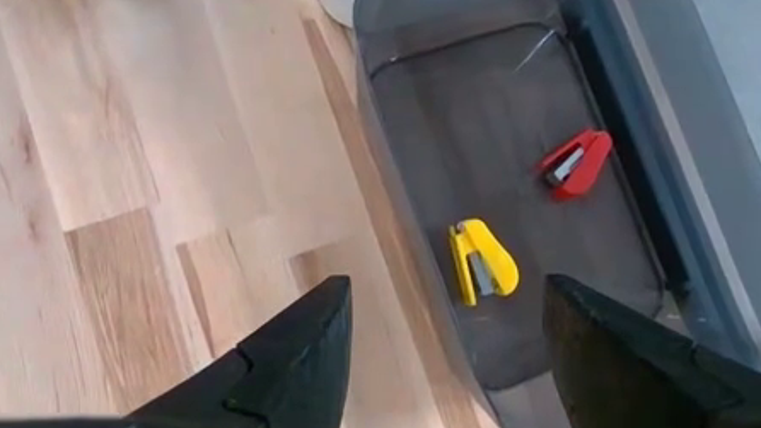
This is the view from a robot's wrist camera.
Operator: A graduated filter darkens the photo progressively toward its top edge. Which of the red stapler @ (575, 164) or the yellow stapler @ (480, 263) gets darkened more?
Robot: The red stapler
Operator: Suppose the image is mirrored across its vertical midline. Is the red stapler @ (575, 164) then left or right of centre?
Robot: Left
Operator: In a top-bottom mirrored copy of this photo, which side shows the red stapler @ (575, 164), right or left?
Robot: Right
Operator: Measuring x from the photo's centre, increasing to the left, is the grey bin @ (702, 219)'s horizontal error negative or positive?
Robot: Negative
